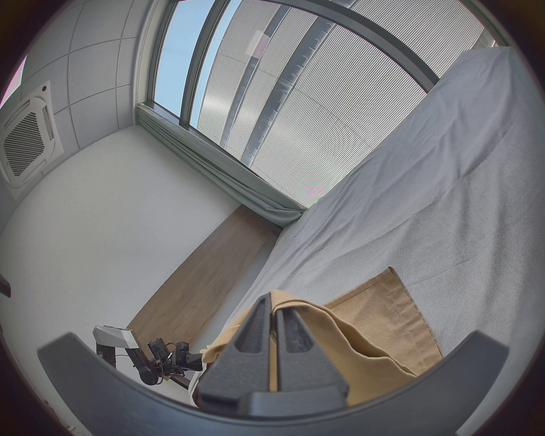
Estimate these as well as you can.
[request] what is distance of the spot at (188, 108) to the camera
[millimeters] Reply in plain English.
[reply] From where the picture was taken, the spot at (188, 108) is about 1193 millimeters away.
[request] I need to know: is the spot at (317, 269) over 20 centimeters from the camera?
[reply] yes
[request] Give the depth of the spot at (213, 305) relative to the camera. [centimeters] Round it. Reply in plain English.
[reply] Along the camera's viewing axis, the spot at (213, 305) is 84 centimeters out.
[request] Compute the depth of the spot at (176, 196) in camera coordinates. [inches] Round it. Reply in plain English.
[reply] From where the picture was taken, the spot at (176, 196) is about 46 inches away.
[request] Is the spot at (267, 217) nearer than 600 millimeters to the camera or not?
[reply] no
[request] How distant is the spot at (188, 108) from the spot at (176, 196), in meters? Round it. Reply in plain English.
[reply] The distance of the spot at (176, 196) from the spot at (188, 108) is about 0.97 meters.
